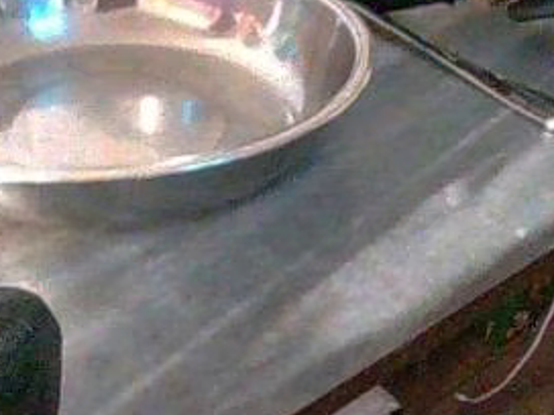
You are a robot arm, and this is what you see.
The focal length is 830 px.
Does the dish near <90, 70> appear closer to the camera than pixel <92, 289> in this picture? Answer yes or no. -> no
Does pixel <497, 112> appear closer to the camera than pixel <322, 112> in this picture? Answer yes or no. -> no
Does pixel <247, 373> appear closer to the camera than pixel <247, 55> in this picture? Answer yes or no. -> yes
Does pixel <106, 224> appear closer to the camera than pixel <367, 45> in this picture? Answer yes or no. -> yes
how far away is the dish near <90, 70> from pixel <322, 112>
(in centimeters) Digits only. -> 10.3
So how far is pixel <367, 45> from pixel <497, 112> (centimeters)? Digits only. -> 5.9
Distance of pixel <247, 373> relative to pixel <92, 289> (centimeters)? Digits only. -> 4.7
